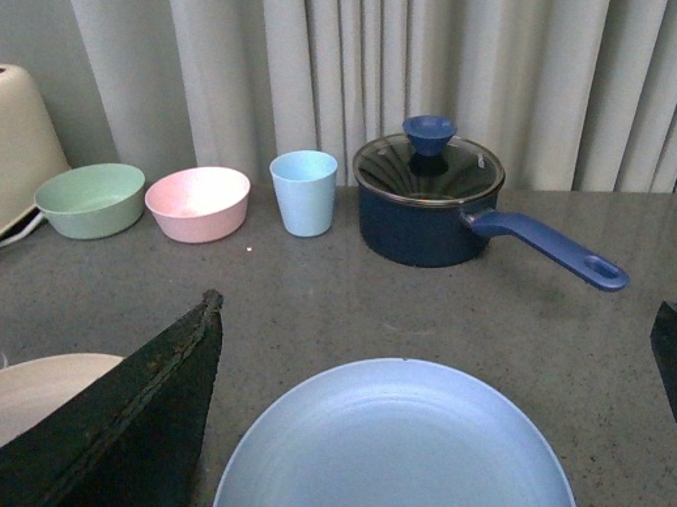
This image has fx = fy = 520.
**Question:** Is the beige plate near (32, 396) right of the gripper or left of it?
**Answer:** left

**Question:** Estimate how far the blue plate near (391, 437) sits to the left or right of the gripper tips. Report lengths in cm.
**Answer:** 0.8 to the left

**Question:** Measured only along the gripper's pointing direction, how far away from the fingertips is the blue plate near (391, 437), in cm? Number only.
**Answer:** 17.0

